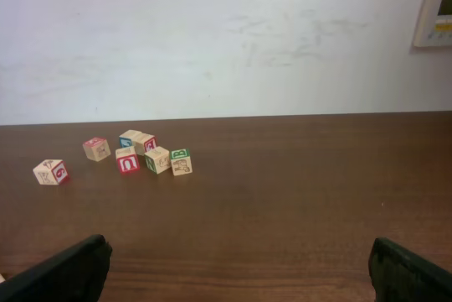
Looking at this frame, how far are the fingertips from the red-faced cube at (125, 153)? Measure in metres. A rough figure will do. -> 0.39 metres
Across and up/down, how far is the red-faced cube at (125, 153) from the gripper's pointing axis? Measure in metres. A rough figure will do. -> 0.18 metres left / 0.12 metres down
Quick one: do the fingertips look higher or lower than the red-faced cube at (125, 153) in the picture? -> lower
